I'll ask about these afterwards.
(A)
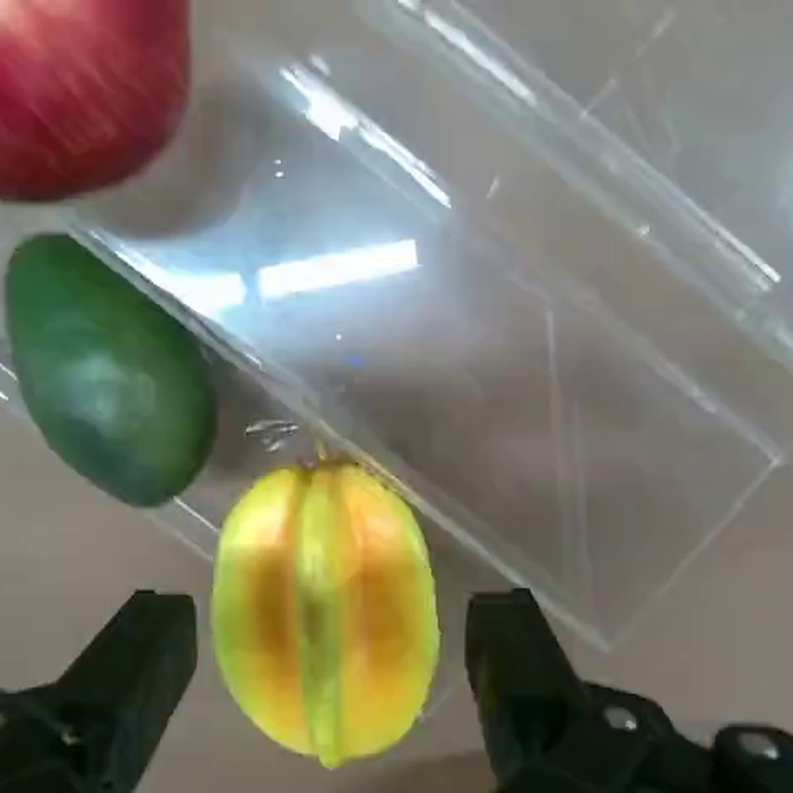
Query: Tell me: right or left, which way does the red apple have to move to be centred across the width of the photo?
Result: right
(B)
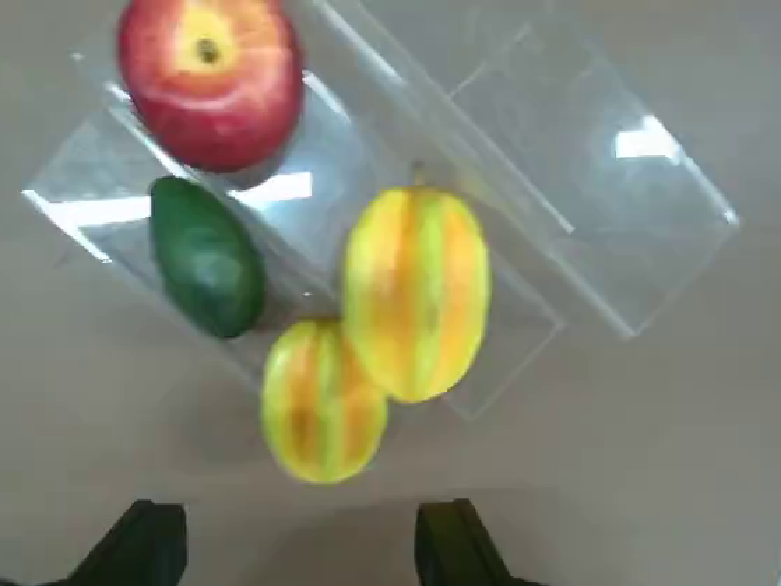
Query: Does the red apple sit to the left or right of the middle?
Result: left
